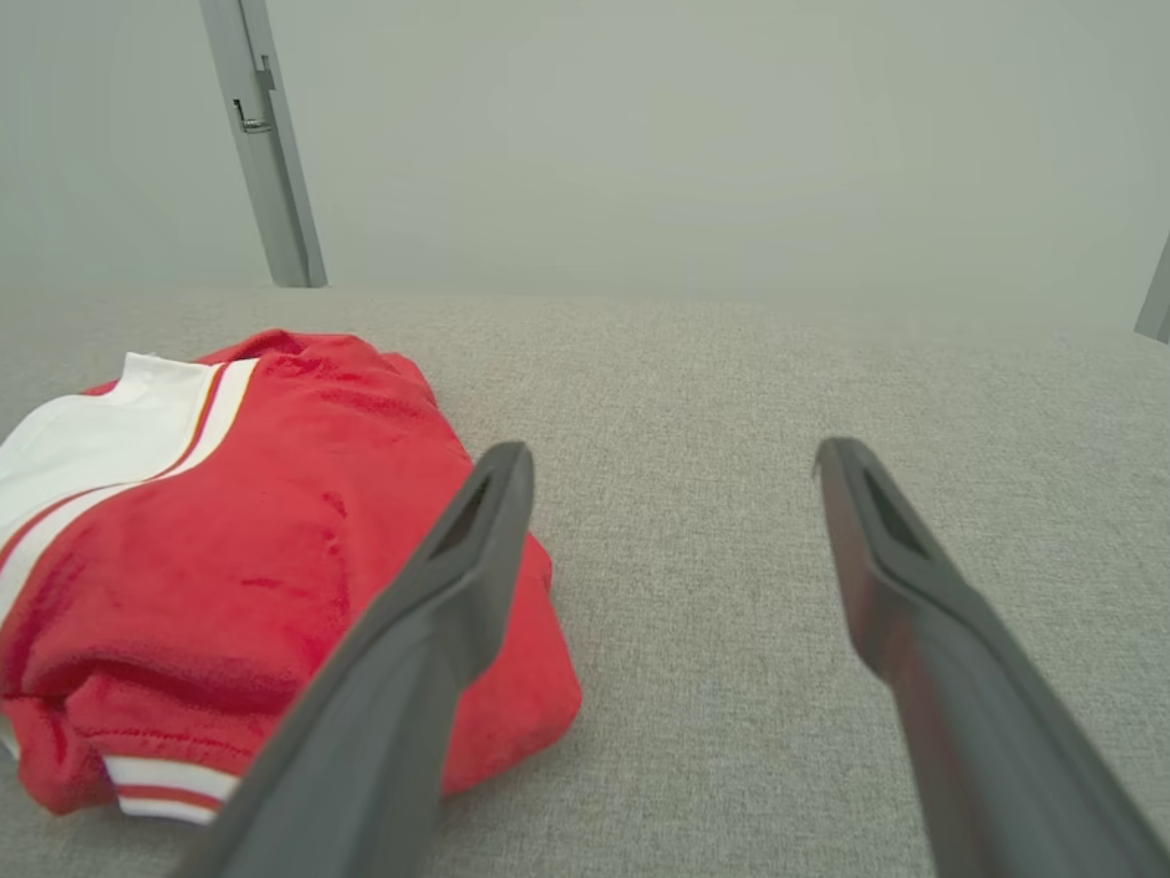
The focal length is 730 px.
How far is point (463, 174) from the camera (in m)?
0.774
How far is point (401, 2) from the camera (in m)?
0.695
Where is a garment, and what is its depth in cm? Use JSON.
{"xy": [123, 592], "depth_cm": 19.0}
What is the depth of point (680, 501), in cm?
29.9
